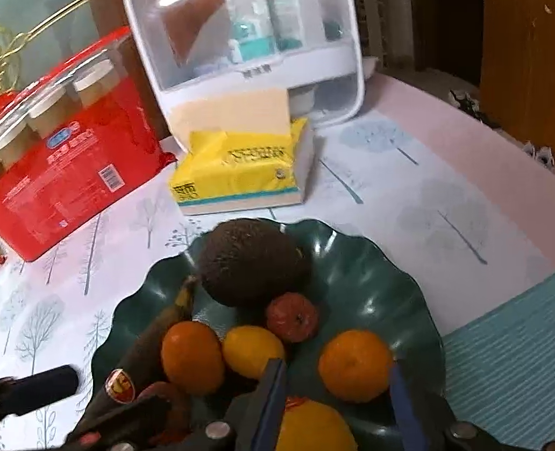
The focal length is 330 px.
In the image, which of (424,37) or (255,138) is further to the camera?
(424,37)

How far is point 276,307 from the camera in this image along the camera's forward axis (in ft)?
0.623

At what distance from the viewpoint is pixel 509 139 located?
1.503 meters

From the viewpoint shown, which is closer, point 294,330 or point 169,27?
point 294,330

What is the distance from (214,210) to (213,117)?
0.097 meters

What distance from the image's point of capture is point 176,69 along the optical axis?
360 mm

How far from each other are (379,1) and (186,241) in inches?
118.01

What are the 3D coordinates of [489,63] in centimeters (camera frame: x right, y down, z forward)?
(116.3, -102.9, 148.2)

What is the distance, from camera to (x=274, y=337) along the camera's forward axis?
17.7 cm

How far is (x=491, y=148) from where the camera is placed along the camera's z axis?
312 millimetres

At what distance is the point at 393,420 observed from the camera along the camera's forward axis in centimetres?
13.9

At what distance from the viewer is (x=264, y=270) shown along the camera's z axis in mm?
201

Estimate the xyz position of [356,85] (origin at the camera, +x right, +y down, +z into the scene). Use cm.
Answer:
(9.1, -18.1, 38.3)

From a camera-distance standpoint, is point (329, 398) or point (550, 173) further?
point (550, 173)

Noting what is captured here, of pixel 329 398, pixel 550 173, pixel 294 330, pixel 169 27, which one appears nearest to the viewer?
pixel 329 398

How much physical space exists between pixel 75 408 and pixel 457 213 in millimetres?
372

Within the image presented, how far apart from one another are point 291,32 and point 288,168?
0.630ft

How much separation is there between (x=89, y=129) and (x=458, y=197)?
1.387 ft

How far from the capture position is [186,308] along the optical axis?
0.204 meters

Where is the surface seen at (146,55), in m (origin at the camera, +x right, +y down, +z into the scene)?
(-0.158, -0.200, 0.324)

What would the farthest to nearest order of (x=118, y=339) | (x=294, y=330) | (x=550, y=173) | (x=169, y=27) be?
(x=169, y=27)
(x=550, y=173)
(x=118, y=339)
(x=294, y=330)

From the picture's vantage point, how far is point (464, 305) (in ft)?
0.620

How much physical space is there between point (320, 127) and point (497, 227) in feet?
0.850
